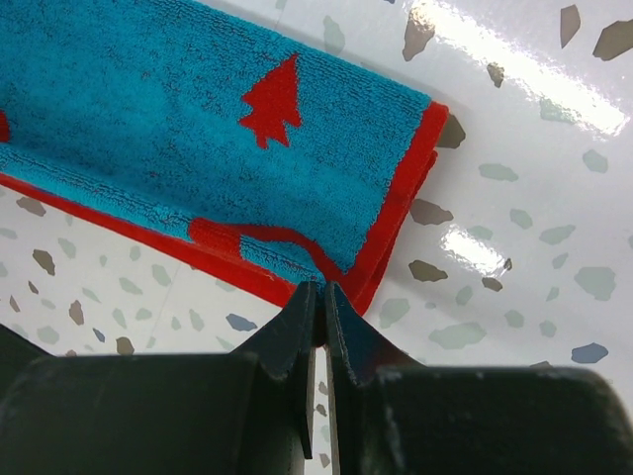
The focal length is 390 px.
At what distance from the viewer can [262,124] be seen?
0.17 m

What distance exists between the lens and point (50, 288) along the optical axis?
263mm

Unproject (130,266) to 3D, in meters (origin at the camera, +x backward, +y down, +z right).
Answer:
(-0.239, 0.014, -0.120)

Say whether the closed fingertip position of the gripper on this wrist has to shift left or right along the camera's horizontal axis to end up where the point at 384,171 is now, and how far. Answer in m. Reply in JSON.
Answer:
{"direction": "right", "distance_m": 0.027}

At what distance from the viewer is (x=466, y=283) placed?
19.2 cm

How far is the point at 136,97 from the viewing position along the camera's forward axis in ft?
0.59

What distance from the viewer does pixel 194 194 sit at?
0.18 meters

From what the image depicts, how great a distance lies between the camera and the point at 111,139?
0.19 metres

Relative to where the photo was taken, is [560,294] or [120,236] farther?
[120,236]

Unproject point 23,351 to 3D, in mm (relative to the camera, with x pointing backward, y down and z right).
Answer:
(-295, 83, -231)

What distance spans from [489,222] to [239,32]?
0.454ft

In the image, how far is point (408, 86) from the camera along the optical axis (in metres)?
0.17

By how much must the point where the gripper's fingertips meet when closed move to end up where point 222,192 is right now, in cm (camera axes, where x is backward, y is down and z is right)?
(-3.3, -4.2, -4.7)

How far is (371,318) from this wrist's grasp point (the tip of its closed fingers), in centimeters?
7.2

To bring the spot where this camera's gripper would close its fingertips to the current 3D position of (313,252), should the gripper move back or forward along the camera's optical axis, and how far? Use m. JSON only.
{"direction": "forward", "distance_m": 0.029}

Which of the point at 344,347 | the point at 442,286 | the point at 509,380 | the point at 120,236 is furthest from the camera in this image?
the point at 120,236

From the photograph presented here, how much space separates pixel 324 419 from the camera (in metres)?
0.25

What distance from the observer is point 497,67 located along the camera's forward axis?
0.507 feet

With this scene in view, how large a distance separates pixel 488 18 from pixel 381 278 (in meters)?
0.12

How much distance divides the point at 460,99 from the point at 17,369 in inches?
14.48

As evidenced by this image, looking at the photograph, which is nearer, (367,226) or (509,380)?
(509,380)

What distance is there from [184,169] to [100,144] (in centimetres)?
4.6

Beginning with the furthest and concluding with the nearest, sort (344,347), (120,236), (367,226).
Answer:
(120,236), (367,226), (344,347)

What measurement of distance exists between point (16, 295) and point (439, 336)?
0.951 ft

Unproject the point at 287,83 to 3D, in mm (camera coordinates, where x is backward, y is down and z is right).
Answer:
(-166, -68, -16)

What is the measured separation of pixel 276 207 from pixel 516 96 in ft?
0.37
